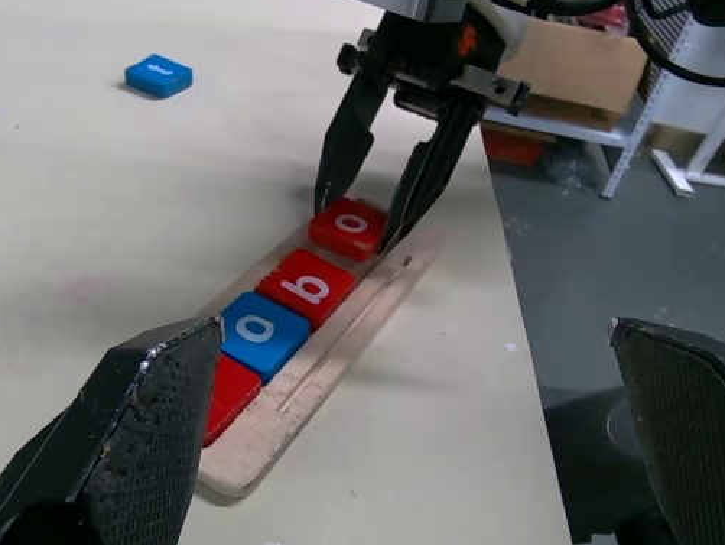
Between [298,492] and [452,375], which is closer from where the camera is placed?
[298,492]

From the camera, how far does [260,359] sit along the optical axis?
217 millimetres

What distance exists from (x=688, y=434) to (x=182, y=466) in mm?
72

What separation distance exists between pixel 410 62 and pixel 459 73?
0.021 metres

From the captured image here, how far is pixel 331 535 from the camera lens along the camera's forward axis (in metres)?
0.181

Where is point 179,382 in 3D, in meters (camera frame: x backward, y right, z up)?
(-0.081, -0.026, -0.016)

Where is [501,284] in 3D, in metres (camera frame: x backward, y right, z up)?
(-0.293, 0.071, -0.006)

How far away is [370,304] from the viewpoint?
10.32 inches

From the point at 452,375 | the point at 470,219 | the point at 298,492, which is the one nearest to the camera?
the point at 298,492

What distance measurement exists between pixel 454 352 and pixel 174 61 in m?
0.277

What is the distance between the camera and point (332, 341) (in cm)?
23.8

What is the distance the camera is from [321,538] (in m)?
0.180

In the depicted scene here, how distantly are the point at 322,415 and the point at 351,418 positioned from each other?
0.036 feet

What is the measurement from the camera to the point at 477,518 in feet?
0.640

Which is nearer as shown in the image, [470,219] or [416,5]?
[416,5]

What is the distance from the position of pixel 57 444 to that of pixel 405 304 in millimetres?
216

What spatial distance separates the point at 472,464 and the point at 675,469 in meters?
0.136

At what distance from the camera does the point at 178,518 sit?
0.080 metres

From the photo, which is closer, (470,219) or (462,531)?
(462,531)

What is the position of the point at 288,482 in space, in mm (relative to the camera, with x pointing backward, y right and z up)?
(-192, -25, -71)

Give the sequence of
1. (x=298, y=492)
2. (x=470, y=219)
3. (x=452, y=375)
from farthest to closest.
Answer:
(x=470, y=219) > (x=452, y=375) > (x=298, y=492)

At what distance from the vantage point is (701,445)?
2.96 inches

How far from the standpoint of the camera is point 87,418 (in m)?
0.064
